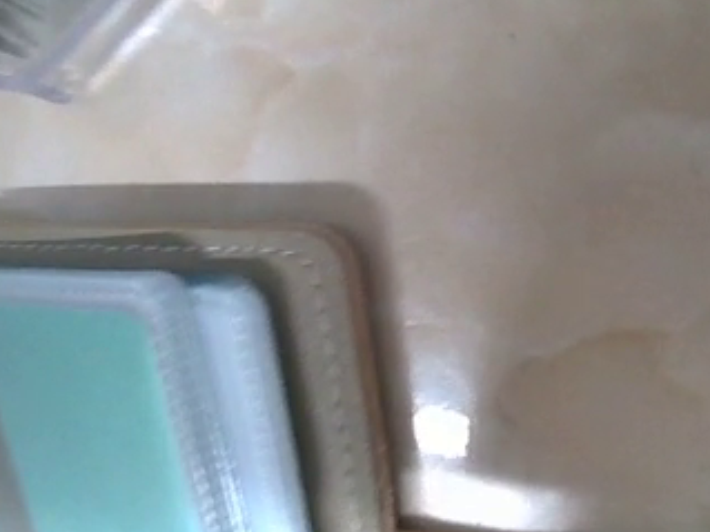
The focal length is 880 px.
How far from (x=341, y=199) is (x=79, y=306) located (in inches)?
1.46

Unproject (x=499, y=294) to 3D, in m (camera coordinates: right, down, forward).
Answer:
(0.016, 0.003, 0.094)

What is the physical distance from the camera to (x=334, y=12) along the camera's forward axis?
0.093 metres

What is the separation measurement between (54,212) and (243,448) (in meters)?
0.044

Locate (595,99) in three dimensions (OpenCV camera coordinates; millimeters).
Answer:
(23, -16, 83)

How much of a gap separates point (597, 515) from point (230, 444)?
44mm

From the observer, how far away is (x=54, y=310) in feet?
0.374

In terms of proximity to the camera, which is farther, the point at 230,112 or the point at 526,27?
the point at 230,112

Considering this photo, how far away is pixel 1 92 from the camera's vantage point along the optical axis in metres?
0.121

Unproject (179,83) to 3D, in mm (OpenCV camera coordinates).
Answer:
(-21, -22, 106)

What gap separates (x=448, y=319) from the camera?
0.322ft

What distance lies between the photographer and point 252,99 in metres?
0.102

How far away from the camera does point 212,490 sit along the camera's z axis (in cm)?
11.0

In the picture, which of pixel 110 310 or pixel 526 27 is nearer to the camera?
pixel 526 27

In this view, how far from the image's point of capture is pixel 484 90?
88 millimetres

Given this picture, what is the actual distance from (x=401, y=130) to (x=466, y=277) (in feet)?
0.057

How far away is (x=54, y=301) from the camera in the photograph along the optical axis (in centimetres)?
11.4

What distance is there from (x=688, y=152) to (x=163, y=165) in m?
0.063

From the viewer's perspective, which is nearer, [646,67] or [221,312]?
[646,67]

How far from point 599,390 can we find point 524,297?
13mm

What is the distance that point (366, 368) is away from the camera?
10.5cm
